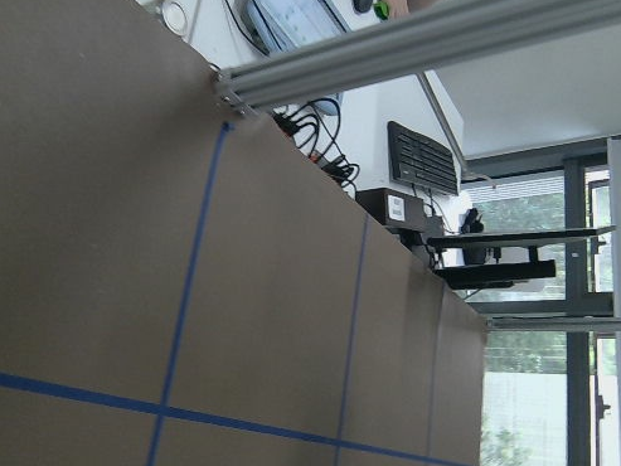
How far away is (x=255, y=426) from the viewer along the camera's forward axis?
0.72 m

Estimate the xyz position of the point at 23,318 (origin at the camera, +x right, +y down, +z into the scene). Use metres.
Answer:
(-0.237, 0.070, 0.476)

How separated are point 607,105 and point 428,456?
2.13 meters

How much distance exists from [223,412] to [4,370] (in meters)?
0.28

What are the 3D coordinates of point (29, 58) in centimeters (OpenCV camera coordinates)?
(-24.2, -15.0, 50.5)

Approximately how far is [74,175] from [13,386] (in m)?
0.19

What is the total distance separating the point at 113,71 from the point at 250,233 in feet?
0.85

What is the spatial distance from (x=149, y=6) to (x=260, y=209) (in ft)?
0.94

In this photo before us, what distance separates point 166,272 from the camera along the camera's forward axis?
619 millimetres

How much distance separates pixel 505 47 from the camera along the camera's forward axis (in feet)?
1.84

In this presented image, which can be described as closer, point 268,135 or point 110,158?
point 110,158

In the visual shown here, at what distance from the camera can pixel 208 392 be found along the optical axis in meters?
0.66

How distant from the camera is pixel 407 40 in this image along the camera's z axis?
0.59 meters

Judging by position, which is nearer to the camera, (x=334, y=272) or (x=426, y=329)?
(x=334, y=272)

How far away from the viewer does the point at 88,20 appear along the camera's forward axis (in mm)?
563

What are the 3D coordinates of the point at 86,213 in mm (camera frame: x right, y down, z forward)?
(-208, -18, 539)

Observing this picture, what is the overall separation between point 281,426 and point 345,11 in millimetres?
900

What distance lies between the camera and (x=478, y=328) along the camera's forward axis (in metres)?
1.58

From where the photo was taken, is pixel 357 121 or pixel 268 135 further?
pixel 357 121

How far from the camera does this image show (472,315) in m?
1.55

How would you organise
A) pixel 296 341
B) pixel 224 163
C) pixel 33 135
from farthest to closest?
pixel 296 341 > pixel 224 163 > pixel 33 135

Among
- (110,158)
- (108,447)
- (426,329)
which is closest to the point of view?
(108,447)

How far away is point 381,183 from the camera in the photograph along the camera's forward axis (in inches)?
53.24
